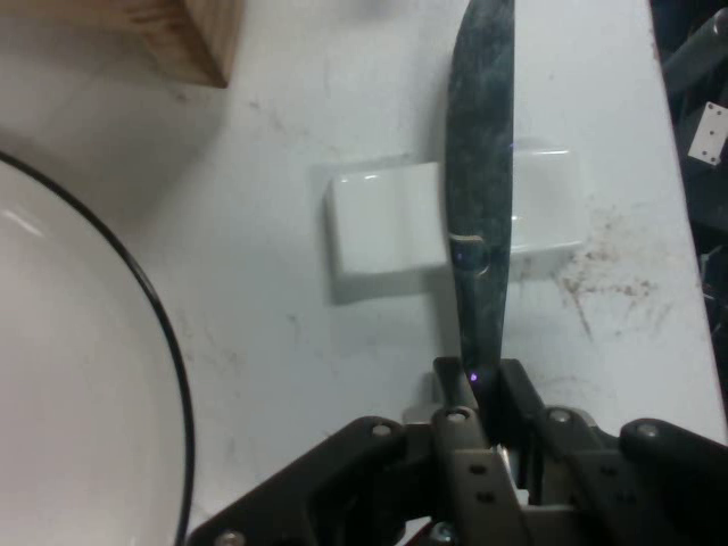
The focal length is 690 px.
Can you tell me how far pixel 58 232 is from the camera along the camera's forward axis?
0.183m

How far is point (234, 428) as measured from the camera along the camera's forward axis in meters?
0.195

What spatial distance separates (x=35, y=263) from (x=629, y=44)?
181mm

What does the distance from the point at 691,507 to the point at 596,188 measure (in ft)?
0.346

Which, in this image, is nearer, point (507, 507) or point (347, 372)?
point (507, 507)

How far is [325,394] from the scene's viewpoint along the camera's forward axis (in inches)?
7.70

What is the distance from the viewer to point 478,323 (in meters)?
0.185

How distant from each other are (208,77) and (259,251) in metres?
0.050

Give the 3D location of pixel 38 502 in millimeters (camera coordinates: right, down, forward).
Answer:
(-87, 61, 184)

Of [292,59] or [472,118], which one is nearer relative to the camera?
[472,118]

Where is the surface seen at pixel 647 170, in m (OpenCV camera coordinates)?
(0.083, -0.030, 0.203)

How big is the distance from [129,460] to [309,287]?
2.63 inches

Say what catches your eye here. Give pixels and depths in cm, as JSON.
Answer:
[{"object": "blade", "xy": [480, 170], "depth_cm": 18.2}]

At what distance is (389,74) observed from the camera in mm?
206

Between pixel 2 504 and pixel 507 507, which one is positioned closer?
pixel 507 507

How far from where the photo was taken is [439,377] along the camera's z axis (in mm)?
169

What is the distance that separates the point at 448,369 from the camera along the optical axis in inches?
6.82

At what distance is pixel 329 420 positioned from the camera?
0.195 metres
